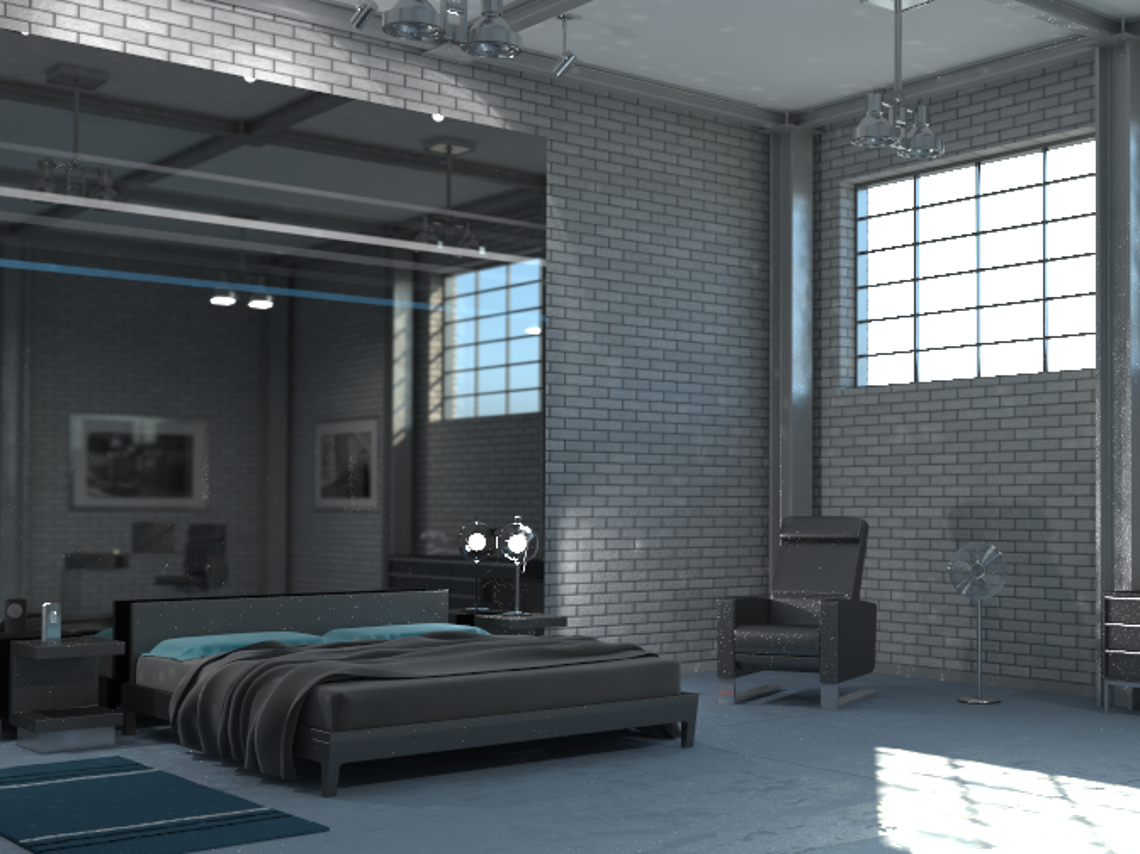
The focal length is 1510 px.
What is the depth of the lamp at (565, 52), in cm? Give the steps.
Endpoints: (570, 12), (563, 75)
Real size ≈ 36.6 cm
Apparent size = √((570 - 563)² + (75 - 12)²) = 63 px
Distance from the camera = focal length × real size / apparent size = 1510 × 36.6 / 63 = 877.2 cm
